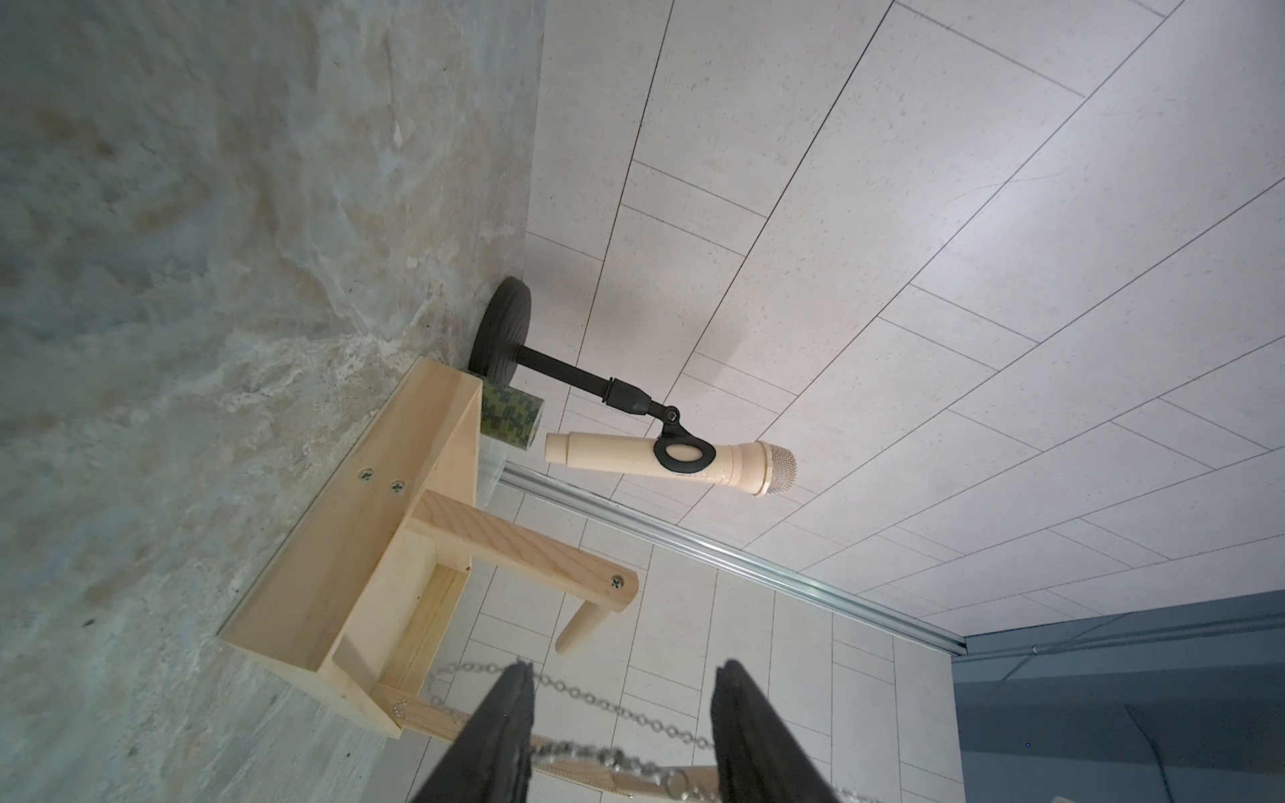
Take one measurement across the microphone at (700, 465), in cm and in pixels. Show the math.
Physical size ≈ 22.5 cm
Edge pixels: (545, 458), (795, 470)
Apparent size = √((795 - 545)² + (470 - 458)²) = 250 px
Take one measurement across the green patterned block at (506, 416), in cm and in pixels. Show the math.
Physical size ≈ 3.7 cm
Edge pixels: (499, 440), (516, 389)
Apparent size = √((516 - 499)² + (440 - 389)²) = 54 px
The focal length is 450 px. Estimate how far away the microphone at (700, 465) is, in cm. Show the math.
Depth = focal length × physical size / apparent size = 450 × 22.5 / 250 = 40.5 cm
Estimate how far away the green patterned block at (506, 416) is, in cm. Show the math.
Depth = focal length × physical size / apparent size = 450 × 3.7 / 54 = 30.8 cm
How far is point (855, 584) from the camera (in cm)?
82.3
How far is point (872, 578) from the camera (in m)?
0.795
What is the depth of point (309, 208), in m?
0.135
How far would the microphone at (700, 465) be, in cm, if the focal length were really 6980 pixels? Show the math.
Depth = focal length × physical size / apparent size = 6980 × 22.5 / 250 = 628.2 cm
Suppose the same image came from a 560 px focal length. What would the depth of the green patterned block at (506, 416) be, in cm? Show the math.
Depth = focal length × physical size / apparent size = 560 × 3.7 / 54 = 38.4 cm
